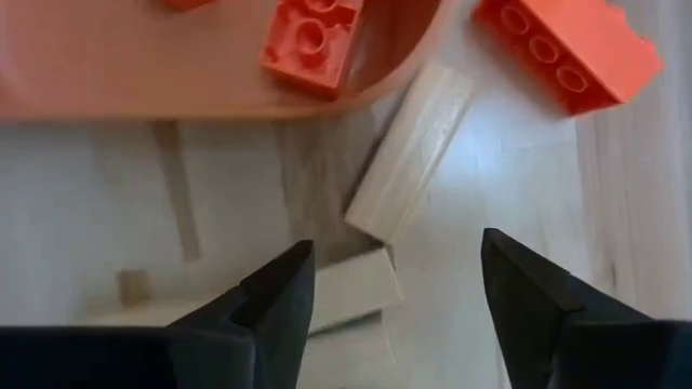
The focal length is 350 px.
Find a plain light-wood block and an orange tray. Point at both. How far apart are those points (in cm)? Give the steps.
Plain light-wood block: pixel (438, 96), depth ≈ 14.6 cm
Orange tray: pixel (106, 58), depth ≈ 15.9 cm
Gap in the image plane ≈ 14.9 cm
Depth gap = 15.9 − 14.6 = 1.3 cm
Straight-line distance = √(gap in the image plane² + depth gap²) = √(14.9² + 1.3²) = 15.0 cm
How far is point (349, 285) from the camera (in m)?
0.149
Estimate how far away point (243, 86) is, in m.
0.154
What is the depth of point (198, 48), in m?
0.155
